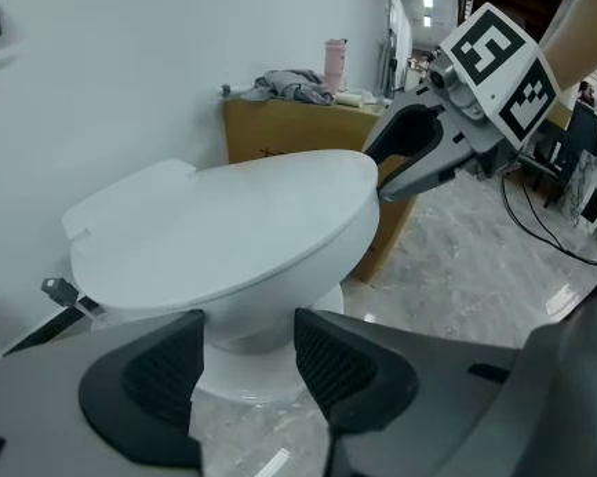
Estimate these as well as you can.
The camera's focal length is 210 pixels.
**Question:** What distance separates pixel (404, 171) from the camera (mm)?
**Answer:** It's 188 millimeters away.

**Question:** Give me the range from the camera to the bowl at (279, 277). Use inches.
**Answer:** Approximately 4.0 inches.

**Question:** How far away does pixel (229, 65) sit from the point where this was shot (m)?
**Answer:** Somewhere near 0.681 meters.

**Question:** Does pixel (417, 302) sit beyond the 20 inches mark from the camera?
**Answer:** Yes.

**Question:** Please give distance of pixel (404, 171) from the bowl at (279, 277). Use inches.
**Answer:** Estimated: 6.3 inches.

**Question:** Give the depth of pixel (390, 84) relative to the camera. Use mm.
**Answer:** Around 2849 millimeters.

